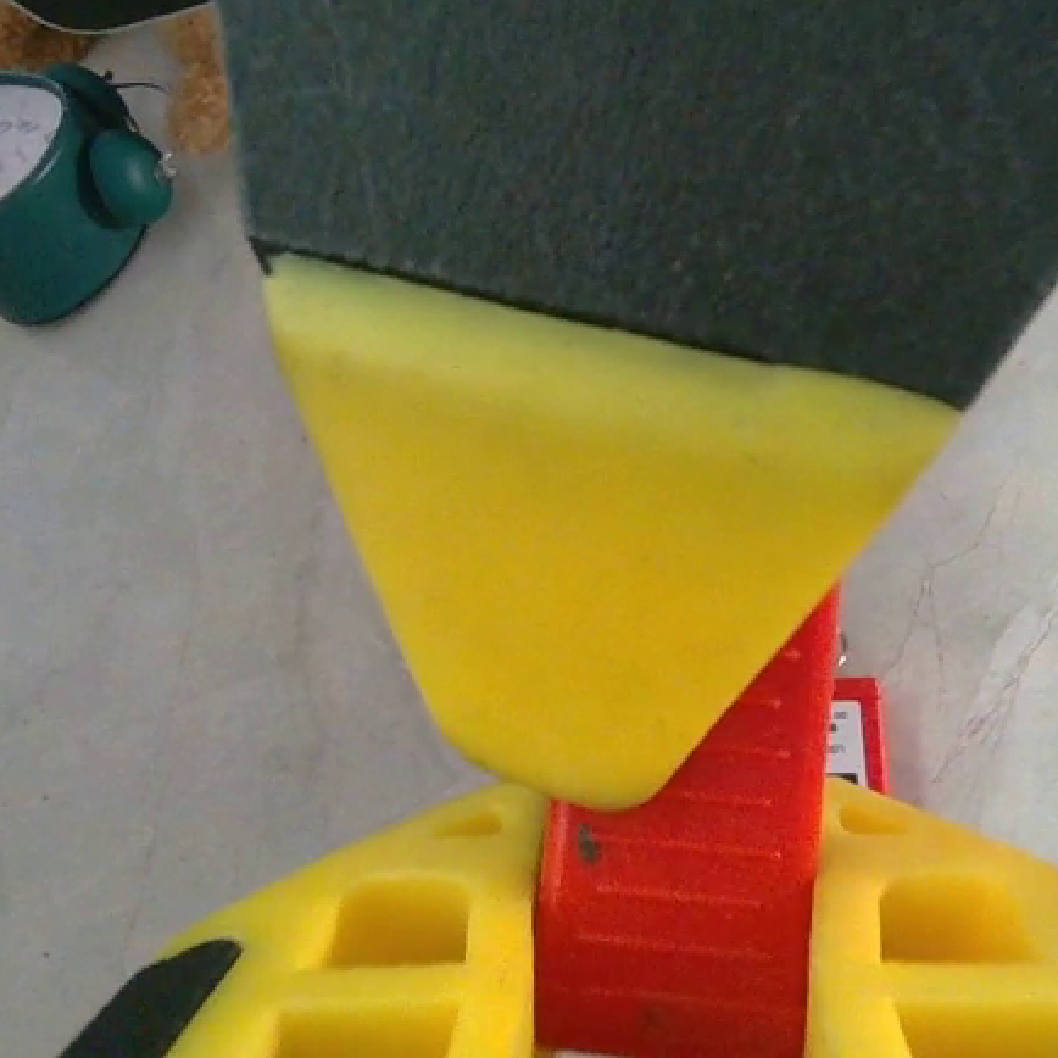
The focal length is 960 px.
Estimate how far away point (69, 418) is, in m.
0.365
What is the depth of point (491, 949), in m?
0.063
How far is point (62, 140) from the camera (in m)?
0.349
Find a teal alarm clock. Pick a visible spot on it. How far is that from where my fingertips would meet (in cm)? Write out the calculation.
Where the fingertips would meet: pixel (669, 838), depth ≈ 9.3 cm
Teal alarm clock: pixel (20, 196), depth ≈ 34.0 cm
Ahead = object depth − fingertip depth = 34.0 − 9.3 = 24.7 cm
Right of the fingertips ≈ -23.1 cm
Down from the fingertips ≈ -13.6 cm
Distance = √(ahead² + right² + down²) = √(24.7² + (-23.1)² + (-13.6)²) = 36.5 cm
